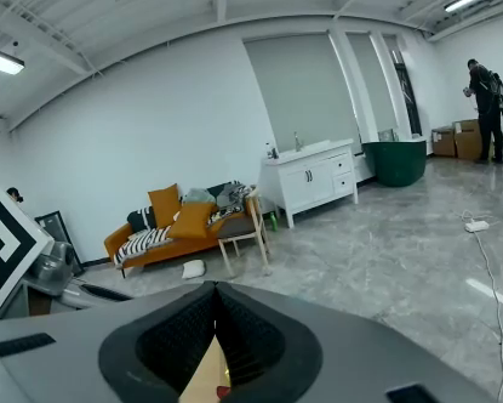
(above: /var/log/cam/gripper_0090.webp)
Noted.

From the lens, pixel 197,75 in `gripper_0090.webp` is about 1.99 m away.
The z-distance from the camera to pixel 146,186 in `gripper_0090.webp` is 2.13 m.
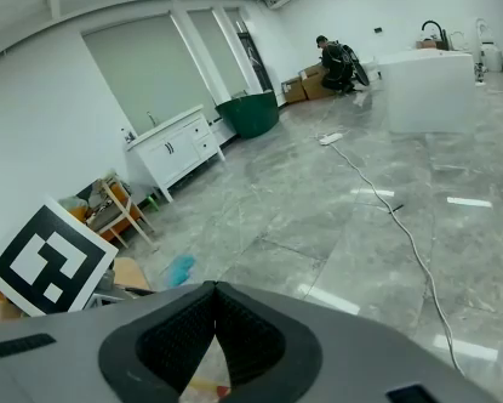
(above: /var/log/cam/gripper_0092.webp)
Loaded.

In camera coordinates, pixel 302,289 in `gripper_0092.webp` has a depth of 0.70 m.
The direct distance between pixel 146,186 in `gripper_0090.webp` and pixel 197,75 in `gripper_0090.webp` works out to 1.62 m.
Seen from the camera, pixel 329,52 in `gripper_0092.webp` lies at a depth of 2.58 m.
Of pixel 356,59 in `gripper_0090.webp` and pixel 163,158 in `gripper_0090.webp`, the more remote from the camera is pixel 356,59 in `gripper_0090.webp`.
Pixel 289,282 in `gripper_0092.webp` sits 0.75 m from the camera.
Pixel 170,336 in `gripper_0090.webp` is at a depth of 0.07 m.
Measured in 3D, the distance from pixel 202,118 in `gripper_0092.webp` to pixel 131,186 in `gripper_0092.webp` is 1.27 m.
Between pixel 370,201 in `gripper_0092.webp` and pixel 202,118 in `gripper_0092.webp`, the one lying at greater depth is pixel 202,118 in `gripper_0092.webp`.
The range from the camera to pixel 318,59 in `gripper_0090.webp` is 2.37 m.
